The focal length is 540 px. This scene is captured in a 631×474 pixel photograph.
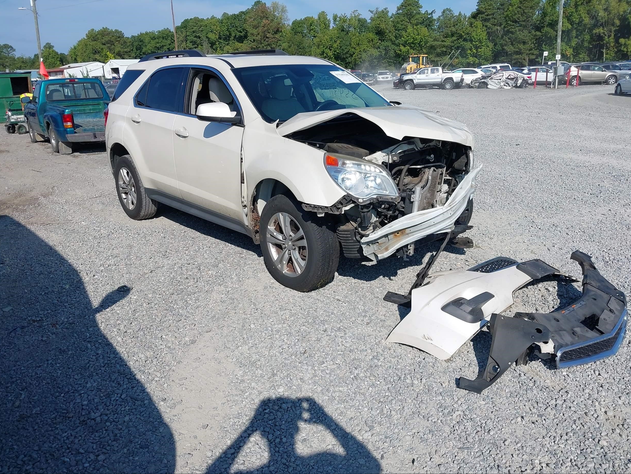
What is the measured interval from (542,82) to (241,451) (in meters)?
42.2

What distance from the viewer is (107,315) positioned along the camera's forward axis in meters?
4.59

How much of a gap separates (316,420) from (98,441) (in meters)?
1.25

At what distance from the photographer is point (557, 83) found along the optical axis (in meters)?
35.7

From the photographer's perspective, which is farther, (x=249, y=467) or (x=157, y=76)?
(x=157, y=76)

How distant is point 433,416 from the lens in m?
3.22

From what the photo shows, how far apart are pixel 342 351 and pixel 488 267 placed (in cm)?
156

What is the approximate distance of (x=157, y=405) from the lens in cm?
340

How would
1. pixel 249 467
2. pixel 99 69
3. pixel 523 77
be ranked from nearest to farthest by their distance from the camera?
1. pixel 249 467
2. pixel 523 77
3. pixel 99 69

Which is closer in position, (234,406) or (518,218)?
(234,406)

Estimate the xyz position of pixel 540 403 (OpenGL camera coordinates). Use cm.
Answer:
(137, -101, -329)

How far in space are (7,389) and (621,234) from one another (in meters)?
6.13

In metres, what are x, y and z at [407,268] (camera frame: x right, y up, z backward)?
(0.91, -0.32, -5.35)

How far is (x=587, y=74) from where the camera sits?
3909 cm

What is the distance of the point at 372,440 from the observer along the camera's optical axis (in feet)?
9.95

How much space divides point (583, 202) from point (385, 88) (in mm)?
40811

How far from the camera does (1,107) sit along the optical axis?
75.9ft

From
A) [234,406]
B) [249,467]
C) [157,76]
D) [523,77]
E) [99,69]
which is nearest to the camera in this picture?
[249,467]

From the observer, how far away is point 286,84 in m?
5.48

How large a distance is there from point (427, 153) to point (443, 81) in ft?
128

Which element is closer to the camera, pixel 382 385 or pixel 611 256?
pixel 382 385

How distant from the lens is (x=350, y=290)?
16.0 ft

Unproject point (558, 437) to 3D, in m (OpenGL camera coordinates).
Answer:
(1.35, -1.12, -3.01)
